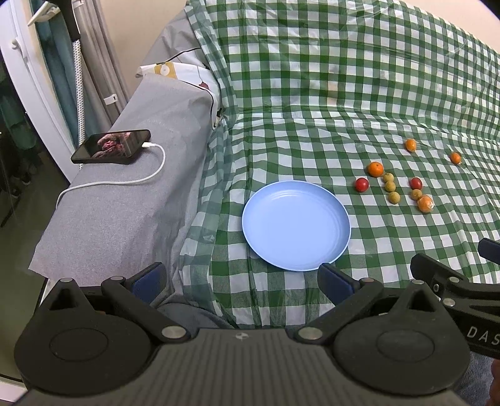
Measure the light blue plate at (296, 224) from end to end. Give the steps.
Physical span ≈ 19.7 cm
Opposite edges: (242, 225), (350, 225)
Span in pixels = 350 - 242 = 108 px
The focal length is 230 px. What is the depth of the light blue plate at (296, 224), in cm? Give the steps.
Distance from the camera = focal length * physical span / span in pixels = 230 * 19.7 / 108 = 42.0 cm
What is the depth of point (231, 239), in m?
0.416
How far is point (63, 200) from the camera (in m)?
0.289
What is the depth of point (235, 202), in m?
0.447
